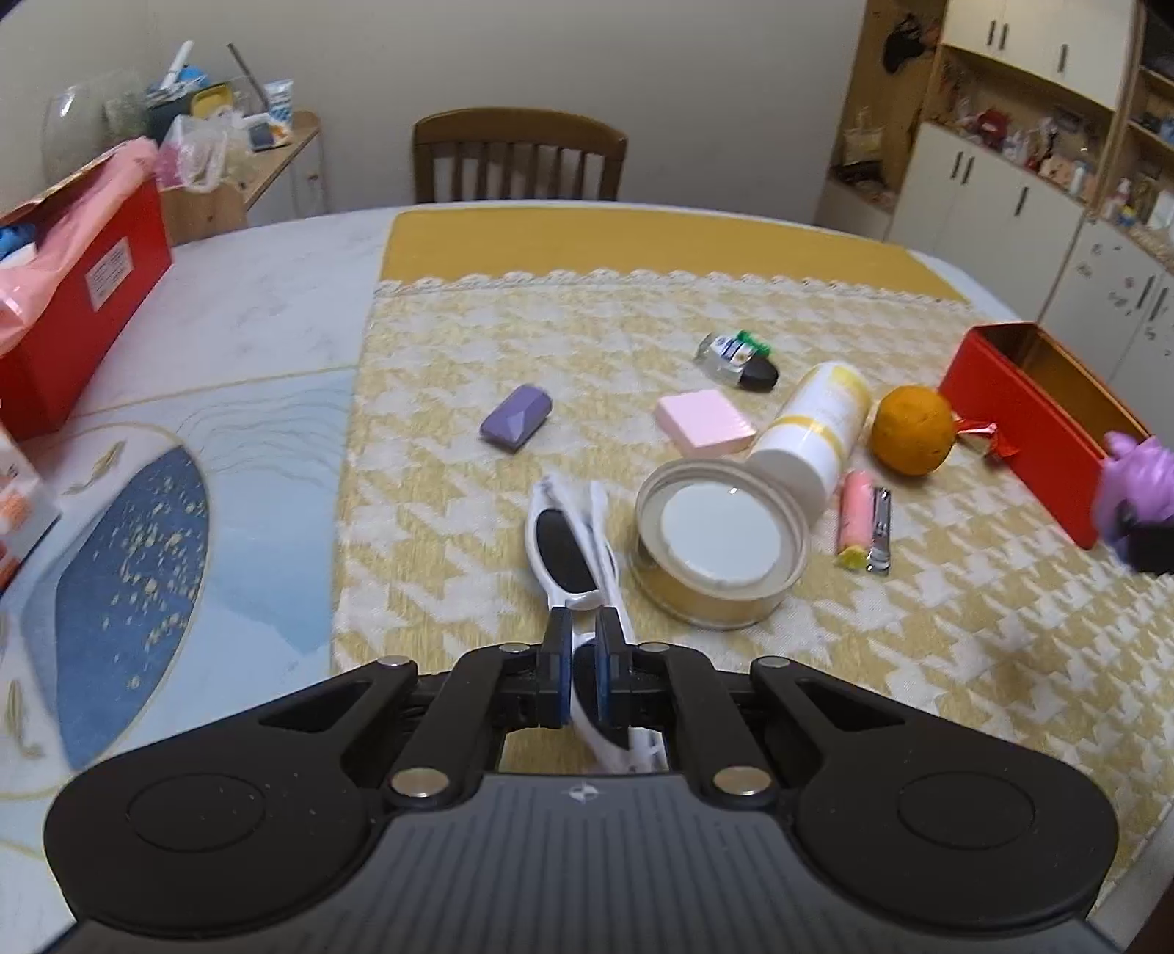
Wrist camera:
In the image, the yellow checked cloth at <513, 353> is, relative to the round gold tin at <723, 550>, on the left.
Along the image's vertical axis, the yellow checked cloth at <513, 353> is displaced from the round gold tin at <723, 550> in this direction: up.
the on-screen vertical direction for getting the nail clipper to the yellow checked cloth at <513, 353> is up
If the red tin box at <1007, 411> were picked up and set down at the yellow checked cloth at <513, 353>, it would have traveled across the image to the left.
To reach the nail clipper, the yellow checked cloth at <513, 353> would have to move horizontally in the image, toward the right.
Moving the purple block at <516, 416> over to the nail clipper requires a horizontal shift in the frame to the right.
